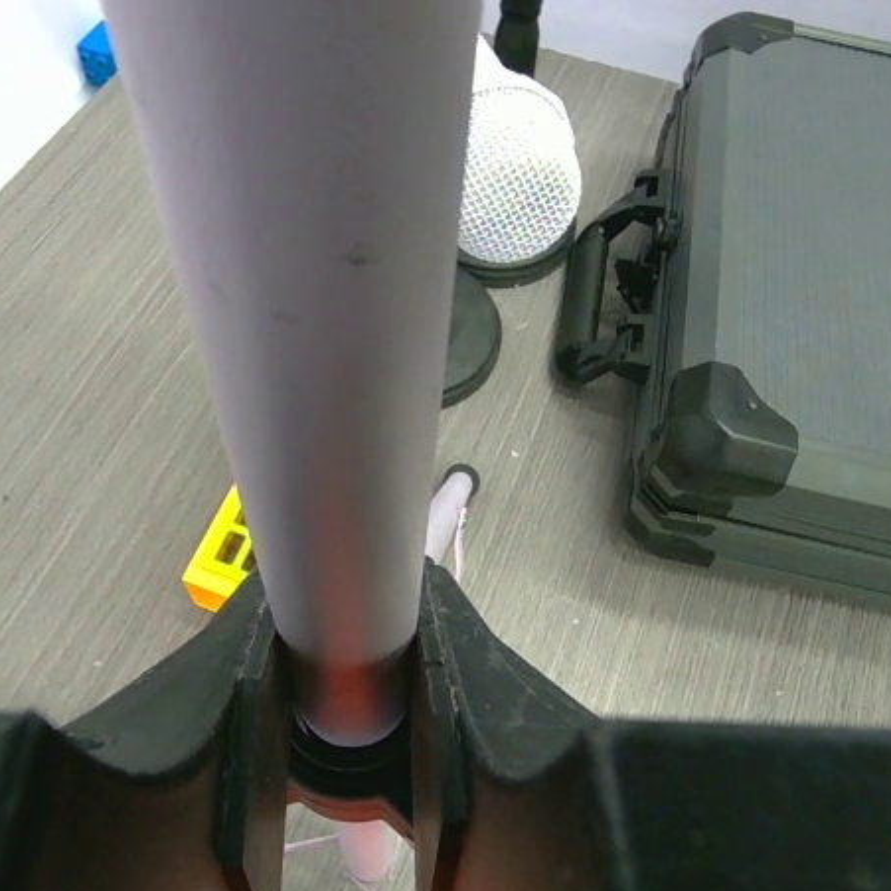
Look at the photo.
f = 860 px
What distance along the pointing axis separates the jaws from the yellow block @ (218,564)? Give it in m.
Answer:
0.154
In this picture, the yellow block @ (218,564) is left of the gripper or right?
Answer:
left
